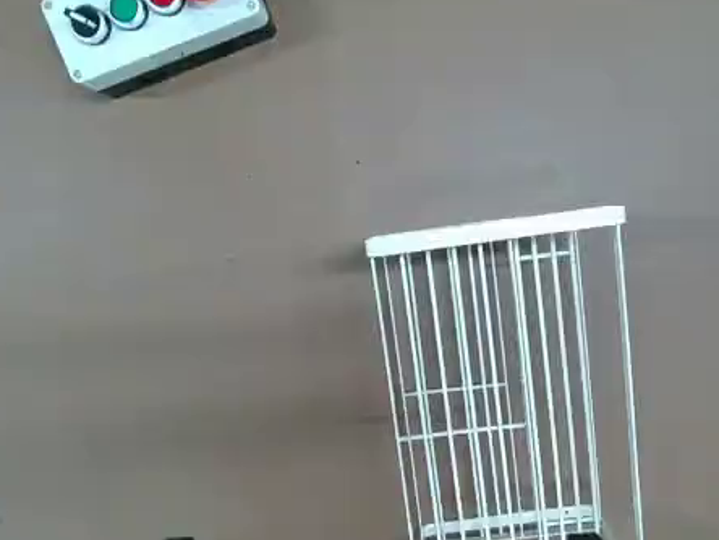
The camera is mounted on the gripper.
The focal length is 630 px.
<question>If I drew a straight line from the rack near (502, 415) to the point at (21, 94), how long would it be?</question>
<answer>About 21.6 in apart.</answer>
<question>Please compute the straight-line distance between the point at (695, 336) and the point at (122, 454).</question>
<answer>My estimate is 22.9 in.</answer>
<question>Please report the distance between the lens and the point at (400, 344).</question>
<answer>It's roughly 23.8 in from the lens.</answer>
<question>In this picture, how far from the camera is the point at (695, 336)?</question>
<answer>Maybe 22.7 in.</answer>
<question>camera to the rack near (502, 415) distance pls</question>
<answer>Approximately 23.7 in.</answer>
